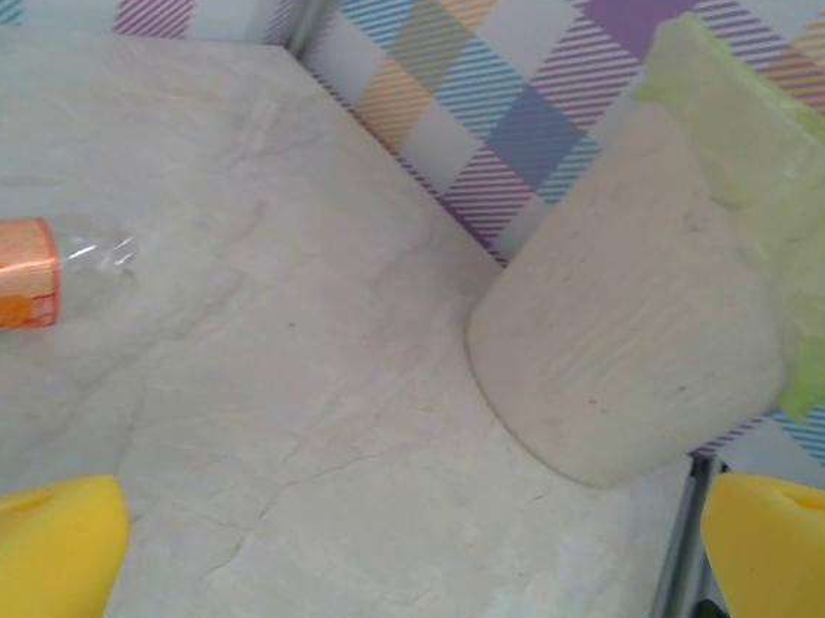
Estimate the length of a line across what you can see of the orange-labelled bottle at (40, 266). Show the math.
Physical size ≈ 5.8 cm
Edge pixels: (37, 218), (44, 326)
Size in pixels = √((44 − 37)² + (326 − 218)²) = 108 px
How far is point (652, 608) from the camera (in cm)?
43.4
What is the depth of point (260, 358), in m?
0.395
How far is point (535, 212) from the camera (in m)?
0.679
